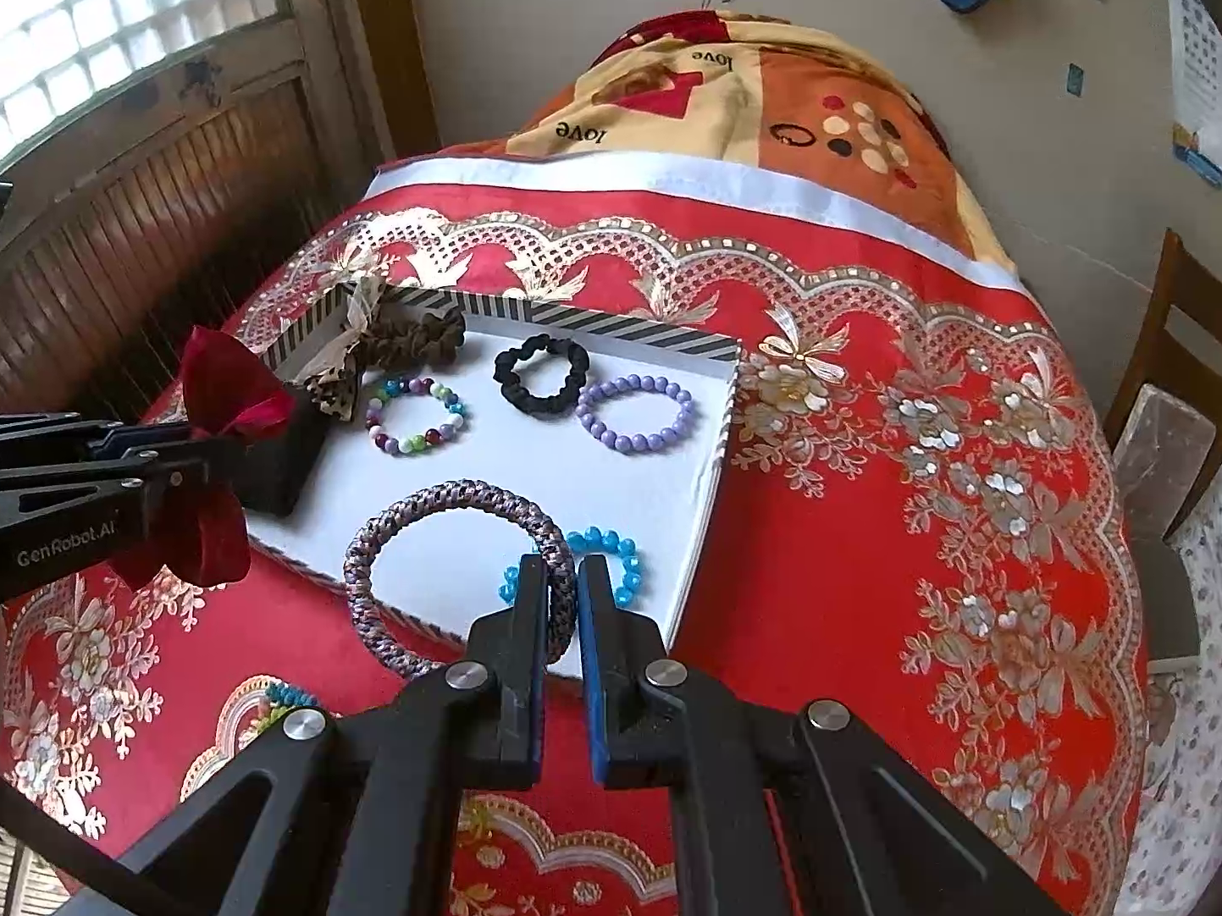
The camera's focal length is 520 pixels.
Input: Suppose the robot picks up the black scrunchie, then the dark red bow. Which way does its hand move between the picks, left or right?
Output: Left.
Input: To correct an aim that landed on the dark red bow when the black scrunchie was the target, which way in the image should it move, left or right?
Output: Right.
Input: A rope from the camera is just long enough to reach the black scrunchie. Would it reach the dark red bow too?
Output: Yes.
